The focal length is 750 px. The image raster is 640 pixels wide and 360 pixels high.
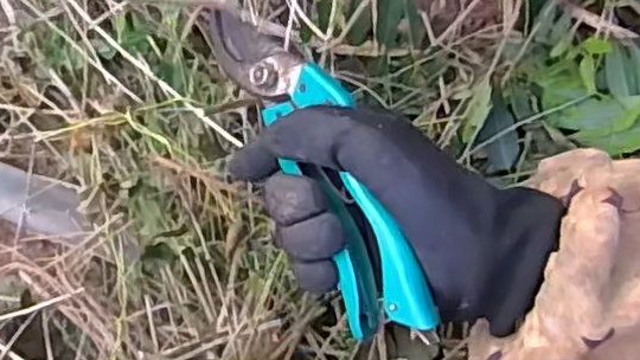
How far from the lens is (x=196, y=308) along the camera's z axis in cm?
70.7

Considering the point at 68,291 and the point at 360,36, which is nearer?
the point at 68,291

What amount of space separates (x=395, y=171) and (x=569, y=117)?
545 mm

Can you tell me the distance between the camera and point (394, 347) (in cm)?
70.3

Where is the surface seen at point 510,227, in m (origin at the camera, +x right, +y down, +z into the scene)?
(0.078, 0.020, 0.307)

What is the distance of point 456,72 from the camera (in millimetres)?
845

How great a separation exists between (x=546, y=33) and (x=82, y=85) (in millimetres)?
487

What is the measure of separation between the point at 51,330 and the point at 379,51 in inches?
18.04

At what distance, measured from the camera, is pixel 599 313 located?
10.89 inches

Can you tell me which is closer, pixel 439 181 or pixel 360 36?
pixel 439 181

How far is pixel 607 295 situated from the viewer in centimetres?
28.3

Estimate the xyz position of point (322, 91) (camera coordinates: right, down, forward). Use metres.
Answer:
(0.001, -0.042, 0.355)

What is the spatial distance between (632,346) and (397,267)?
9.8 cm

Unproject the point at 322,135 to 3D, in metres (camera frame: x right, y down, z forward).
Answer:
(0.001, -0.019, 0.326)

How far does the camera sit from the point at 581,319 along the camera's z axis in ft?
0.913

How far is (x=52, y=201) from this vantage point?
776mm

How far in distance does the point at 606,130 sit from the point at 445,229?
536 mm

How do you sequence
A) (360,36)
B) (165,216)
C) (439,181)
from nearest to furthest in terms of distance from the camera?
(439,181) < (165,216) < (360,36)

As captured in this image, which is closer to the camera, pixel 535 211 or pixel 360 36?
pixel 535 211

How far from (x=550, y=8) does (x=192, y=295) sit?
47.4 cm

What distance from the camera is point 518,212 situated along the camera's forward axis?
31.2 centimetres

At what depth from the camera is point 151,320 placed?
71.6cm

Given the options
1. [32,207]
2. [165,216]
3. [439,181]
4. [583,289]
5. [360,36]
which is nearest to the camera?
[583,289]
